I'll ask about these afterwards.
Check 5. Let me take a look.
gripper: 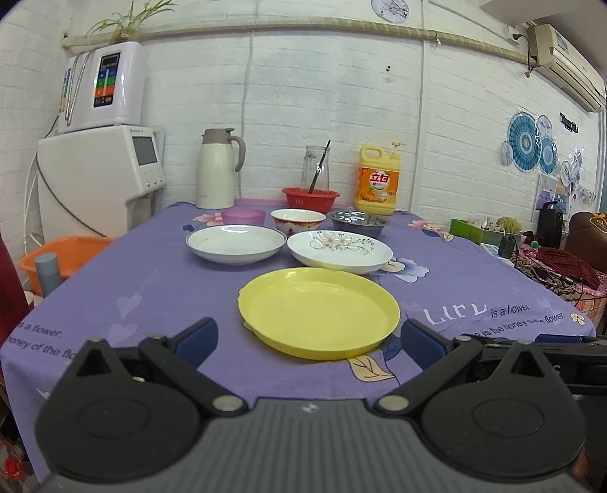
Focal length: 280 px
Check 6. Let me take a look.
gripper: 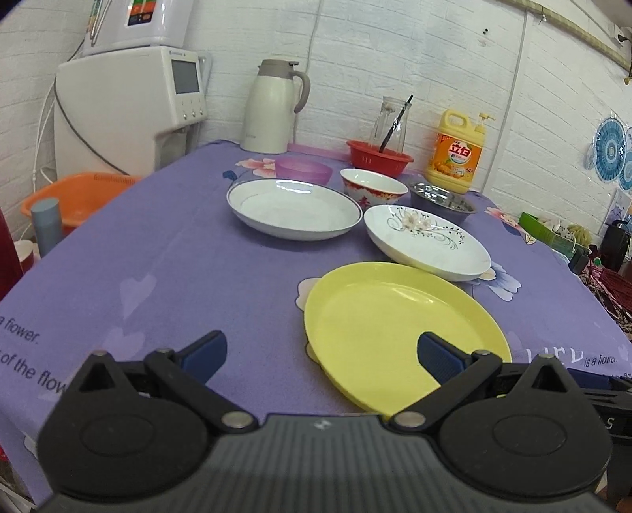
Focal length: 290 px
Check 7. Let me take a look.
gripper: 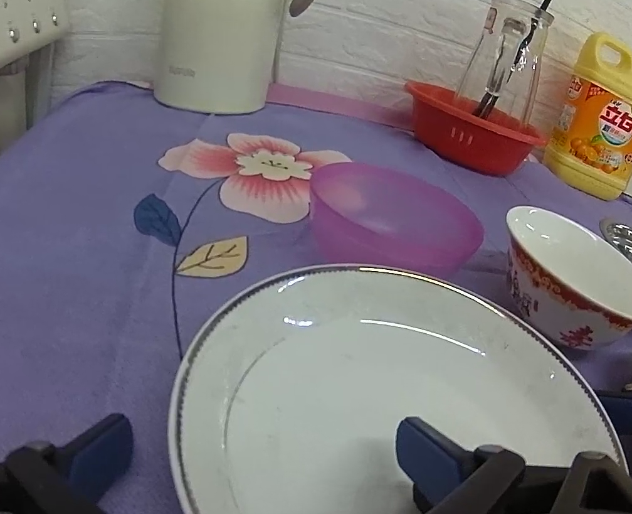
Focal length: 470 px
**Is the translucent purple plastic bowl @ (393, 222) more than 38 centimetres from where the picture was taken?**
no

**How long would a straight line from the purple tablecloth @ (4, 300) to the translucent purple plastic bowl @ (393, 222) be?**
22.8 centimetres

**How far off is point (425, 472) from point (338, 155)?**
34.2 centimetres

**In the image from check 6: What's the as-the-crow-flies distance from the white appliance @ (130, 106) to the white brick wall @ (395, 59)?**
73.8 centimetres

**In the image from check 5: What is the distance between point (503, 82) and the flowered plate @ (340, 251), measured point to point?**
127.6 centimetres

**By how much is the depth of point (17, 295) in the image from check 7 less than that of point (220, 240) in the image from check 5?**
33.2 centimetres

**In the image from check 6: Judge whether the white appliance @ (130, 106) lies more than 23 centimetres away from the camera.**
yes

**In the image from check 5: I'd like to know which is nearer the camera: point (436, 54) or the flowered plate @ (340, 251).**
the flowered plate @ (340, 251)

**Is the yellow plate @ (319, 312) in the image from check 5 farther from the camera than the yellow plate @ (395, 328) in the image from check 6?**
yes

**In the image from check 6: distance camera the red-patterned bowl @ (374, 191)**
42.3 centimetres

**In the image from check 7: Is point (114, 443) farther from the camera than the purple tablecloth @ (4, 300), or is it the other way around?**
the purple tablecloth @ (4, 300)

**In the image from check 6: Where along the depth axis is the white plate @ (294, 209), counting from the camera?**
40.6 centimetres

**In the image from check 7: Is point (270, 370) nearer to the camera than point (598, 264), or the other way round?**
point (270, 370)

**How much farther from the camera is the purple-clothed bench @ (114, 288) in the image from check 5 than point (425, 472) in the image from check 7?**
19.9 centimetres

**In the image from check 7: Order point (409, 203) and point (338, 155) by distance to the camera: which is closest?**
point (409, 203)

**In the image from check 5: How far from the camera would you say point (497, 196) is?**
115.5 centimetres

